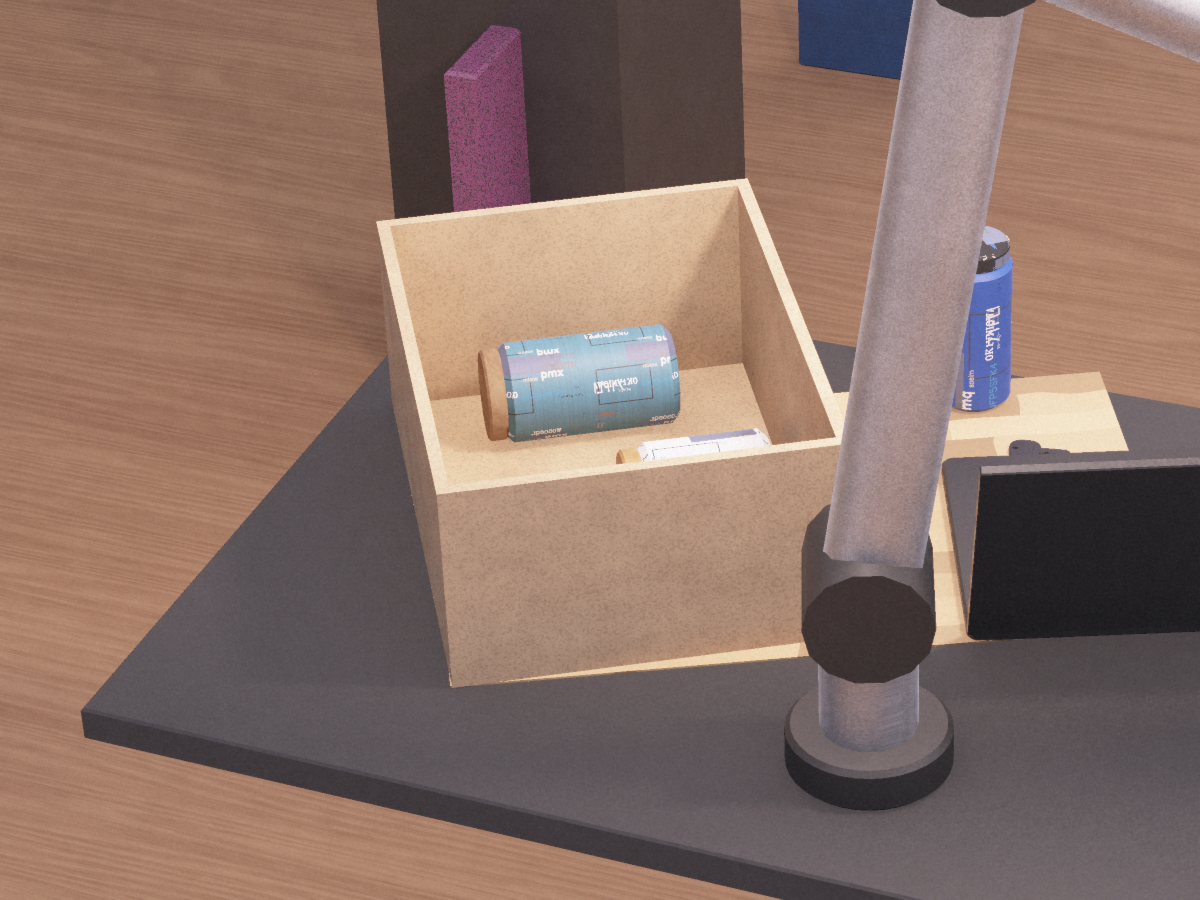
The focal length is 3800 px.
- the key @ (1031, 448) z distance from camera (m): 3.00
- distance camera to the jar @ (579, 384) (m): 3.00
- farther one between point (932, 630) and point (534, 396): point (534, 396)
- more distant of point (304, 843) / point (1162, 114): point (1162, 114)
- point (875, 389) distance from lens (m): 2.48
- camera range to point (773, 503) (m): 2.73
